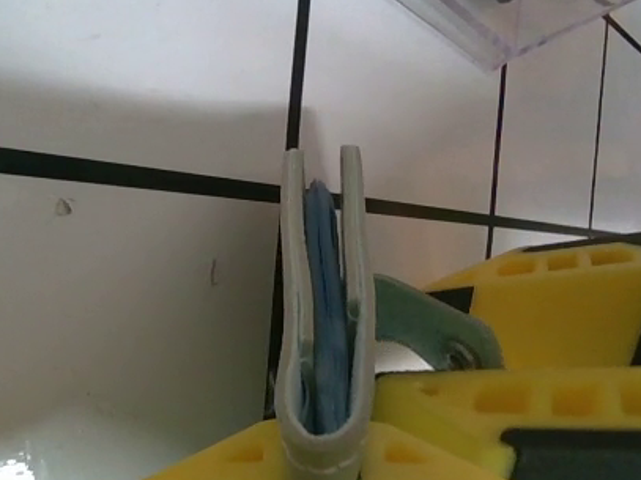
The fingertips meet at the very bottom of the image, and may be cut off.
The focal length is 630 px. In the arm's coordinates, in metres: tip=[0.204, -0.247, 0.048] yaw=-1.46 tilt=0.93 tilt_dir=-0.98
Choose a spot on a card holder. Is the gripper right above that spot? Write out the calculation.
Card holder: at (326, 306)
Going straight down, the gripper lands at: (167, 397)
Gap right in the image ≈ -0.004 m
Gap up in the image ≈ 0.025 m
Image right, in the arm's axes = (cos(yaw), sin(yaw)) = (cos(-1.46), sin(-1.46)) = (0.111, -0.994)
Image up, in the arm's axes = (-sin(yaw), cos(yaw)) = (0.994, 0.111)
Move = gap right · image right + gap up · image up = -0.004 · (0.111, -0.994) + 0.025 · (0.994, 0.111) = (0.024, 0.007) m
Goal = tip + move = (0.204, -0.247) + (0.024, 0.007) = (0.228, -0.240) m
Length of the move = √(0.024² + 0.007²) = 0.025 m
Lined up (within 0.02 m)? 0.025 ≥ 0.02, so no
